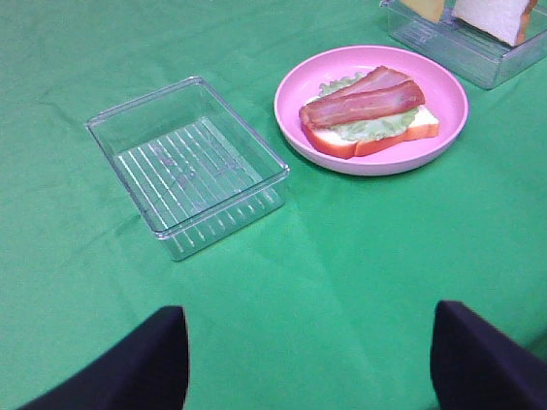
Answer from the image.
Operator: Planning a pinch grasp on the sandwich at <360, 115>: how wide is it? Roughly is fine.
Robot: 14 cm
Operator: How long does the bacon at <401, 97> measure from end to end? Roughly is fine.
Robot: 14 cm
